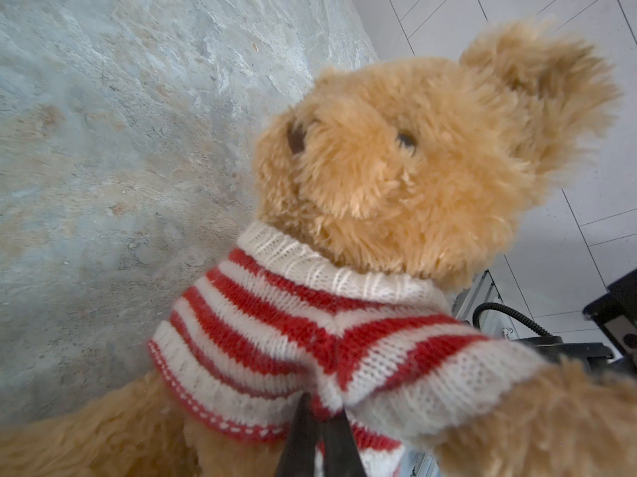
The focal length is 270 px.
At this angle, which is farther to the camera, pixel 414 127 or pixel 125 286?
pixel 125 286

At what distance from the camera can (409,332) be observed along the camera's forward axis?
0.241ft

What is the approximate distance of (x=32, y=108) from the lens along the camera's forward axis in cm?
16.3

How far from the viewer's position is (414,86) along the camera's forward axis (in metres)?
0.10

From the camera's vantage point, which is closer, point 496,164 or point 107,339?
point 496,164

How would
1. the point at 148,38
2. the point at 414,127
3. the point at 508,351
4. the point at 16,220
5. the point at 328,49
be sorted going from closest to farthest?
the point at 508,351, the point at 414,127, the point at 16,220, the point at 148,38, the point at 328,49

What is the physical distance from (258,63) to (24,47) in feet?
0.64

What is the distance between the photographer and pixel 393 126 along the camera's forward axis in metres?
0.09

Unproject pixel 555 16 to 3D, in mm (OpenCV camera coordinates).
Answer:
(377, -330, 446)

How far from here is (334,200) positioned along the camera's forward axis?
91 mm

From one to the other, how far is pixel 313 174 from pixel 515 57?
0.08 metres

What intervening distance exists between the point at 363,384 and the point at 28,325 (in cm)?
16.8

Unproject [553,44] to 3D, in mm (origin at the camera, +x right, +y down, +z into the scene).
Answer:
(83, -63, 98)

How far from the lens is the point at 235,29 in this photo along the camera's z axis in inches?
12.01

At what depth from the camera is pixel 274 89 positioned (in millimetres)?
314

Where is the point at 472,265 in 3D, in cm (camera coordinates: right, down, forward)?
(5.9, 1.0, 10.1)

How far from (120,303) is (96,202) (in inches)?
2.43

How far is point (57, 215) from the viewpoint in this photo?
0.502 feet

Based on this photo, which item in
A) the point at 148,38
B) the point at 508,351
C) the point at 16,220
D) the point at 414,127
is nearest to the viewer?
the point at 508,351

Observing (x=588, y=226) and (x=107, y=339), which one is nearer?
(x=107, y=339)

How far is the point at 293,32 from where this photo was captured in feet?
1.24

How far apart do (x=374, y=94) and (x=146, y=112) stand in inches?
7.52

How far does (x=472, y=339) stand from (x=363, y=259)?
0.04 meters
